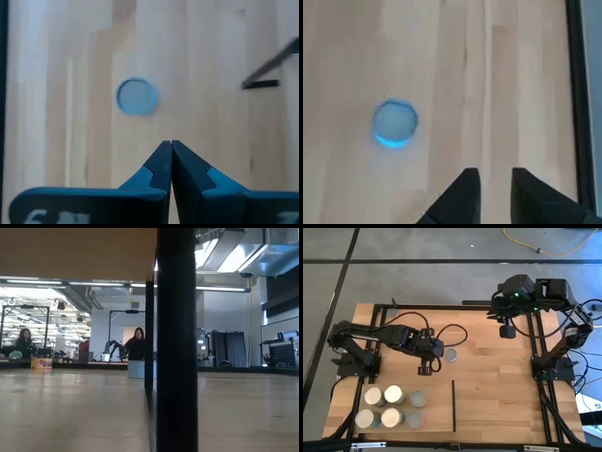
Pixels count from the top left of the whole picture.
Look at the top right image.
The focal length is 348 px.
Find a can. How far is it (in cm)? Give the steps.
Position in the image: (395, 123)
Endpoints: (394, 98), (394, 147)
Apparent size = 147 - 98 = 49 px
Physical size ≈ 7.3 cm
Distance from the camera = focal length · physical size / apparent size = 348 · 7.3 / 49 = 51.8 cm
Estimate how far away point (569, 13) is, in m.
0.648
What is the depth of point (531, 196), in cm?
8.3
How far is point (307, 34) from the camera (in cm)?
52.2
